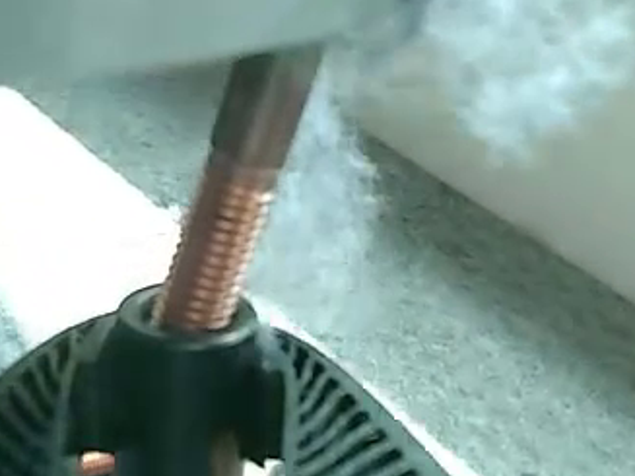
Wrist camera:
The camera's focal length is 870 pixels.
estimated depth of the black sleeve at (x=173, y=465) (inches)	4.6
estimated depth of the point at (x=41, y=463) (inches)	3.7
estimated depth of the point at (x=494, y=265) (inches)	18.8
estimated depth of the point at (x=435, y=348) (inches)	15.6
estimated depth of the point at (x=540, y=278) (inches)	18.9
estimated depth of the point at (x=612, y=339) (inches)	17.9
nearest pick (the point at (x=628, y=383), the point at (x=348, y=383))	point at (x=348, y=383)
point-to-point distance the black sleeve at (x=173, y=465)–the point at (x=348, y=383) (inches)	1.0
